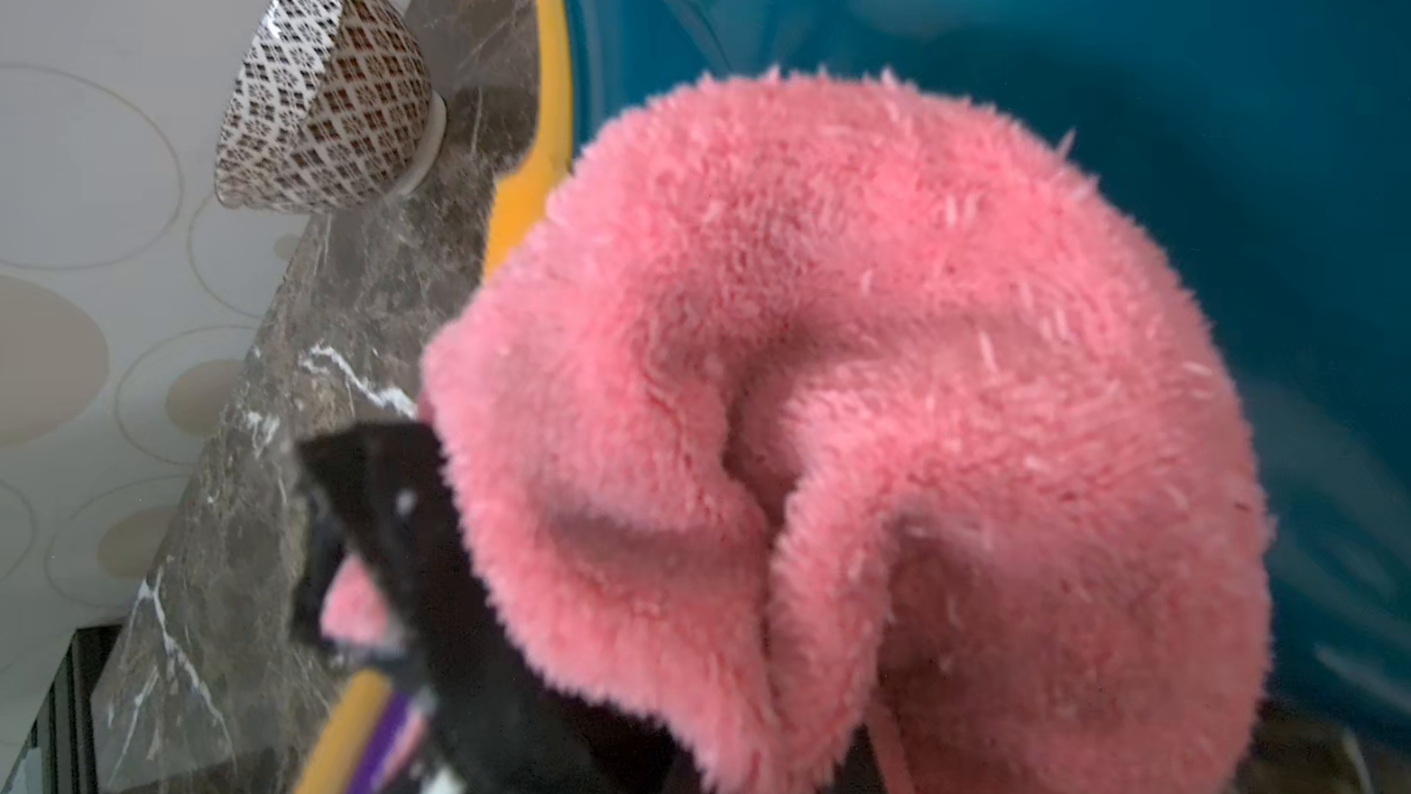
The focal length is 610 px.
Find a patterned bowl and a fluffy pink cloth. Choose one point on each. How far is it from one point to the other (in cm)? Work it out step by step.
Patterned bowl: pixel (324, 87), depth ≈ 22.8 cm
Fluffy pink cloth: pixel (847, 358), depth ≈ 7.8 cm
Gap across the image ≈ 20.0 cm
Depth gap = 22.8 − 7.8 = 15.0 cm
Distance = √(gap across the image² + depth gap²) = √(20.0² + 15.0²) = 25.0 cm
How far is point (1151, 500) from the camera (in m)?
0.072
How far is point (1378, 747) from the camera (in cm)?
9.2
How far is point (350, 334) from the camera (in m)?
0.302
